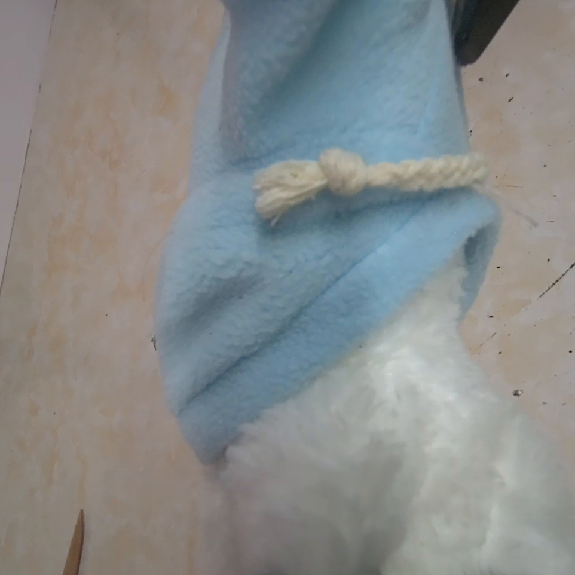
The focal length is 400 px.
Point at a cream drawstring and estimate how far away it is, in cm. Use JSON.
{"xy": [369, 177], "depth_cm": 8.2}
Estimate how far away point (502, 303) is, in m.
0.236
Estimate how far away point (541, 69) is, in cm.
25.3
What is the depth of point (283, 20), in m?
0.074
